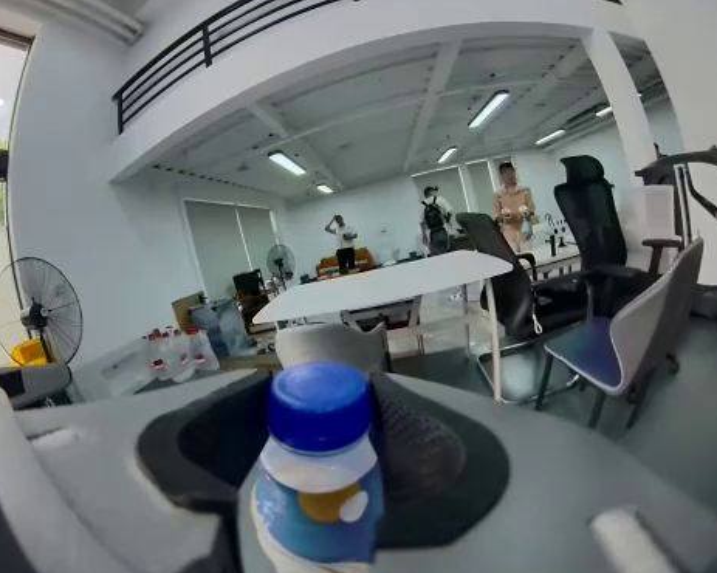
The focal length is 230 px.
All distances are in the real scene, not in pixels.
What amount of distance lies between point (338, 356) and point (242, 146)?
3.347m

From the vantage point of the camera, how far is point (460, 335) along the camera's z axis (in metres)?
2.674

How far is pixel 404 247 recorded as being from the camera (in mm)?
5922

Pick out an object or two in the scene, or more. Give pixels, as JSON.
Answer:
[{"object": "small bottle", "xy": [315, 507]}]

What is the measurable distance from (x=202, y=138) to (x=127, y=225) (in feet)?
4.758

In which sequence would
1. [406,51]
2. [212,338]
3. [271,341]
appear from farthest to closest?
[271,341]
[212,338]
[406,51]

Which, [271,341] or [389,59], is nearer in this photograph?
[389,59]

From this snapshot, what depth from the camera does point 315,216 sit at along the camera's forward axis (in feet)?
19.328

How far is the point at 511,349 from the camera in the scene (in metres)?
1.549

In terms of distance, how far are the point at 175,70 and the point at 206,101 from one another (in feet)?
3.351

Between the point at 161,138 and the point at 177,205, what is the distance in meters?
1.649

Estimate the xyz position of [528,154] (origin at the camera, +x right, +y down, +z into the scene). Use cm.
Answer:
(454.7, -323.1, 496.7)

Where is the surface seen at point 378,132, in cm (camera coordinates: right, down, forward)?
(43.3, -271.0, 367.3)

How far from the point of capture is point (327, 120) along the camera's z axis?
277.3 cm

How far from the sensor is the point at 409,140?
4386 millimetres

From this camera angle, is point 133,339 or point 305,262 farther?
point 305,262

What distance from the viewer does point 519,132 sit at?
4.599m

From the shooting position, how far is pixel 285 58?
1255mm
